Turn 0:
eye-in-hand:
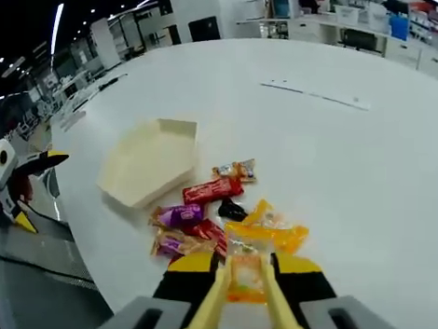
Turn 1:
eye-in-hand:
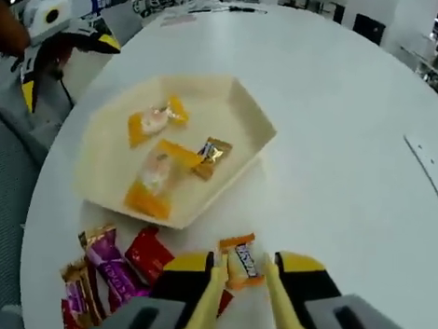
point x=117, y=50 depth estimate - 0.253 metres
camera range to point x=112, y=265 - 0.115 metres
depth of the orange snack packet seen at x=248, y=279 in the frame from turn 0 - 0.117 metres
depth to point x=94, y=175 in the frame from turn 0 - 0.396 metres
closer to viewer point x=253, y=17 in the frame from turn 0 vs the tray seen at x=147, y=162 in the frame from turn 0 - the tray seen at x=147, y=162 in the frame from turn 0
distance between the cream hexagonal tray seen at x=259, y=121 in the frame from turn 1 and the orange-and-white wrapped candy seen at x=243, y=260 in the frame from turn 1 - 0.132 metres
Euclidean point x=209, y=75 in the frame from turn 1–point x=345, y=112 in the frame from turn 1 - 0.208 metres
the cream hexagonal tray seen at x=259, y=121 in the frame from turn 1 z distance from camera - 0.192 metres
